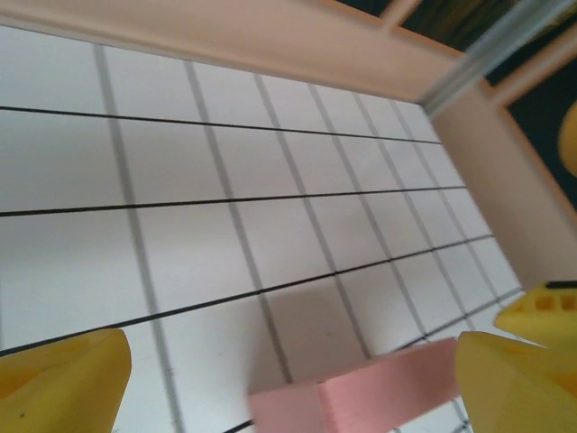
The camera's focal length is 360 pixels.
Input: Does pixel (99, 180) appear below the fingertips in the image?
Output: No.
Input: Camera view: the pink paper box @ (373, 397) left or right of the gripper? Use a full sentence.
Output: Relative to the gripper, the pink paper box @ (373, 397) is on the right.
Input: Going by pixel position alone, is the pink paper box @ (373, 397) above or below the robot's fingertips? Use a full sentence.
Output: The pink paper box @ (373, 397) appears below the robot's fingertips in the photo.
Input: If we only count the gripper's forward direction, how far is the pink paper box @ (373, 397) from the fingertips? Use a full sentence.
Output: Along where the gripper points, the separation between its tips and the pink paper box @ (373, 397) is 0.085 m.
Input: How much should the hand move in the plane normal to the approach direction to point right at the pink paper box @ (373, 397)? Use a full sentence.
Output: Aligning the claw with the pink paper box @ (373, 397) in the gripper frame takes 0.054 m right and 0.133 m down.
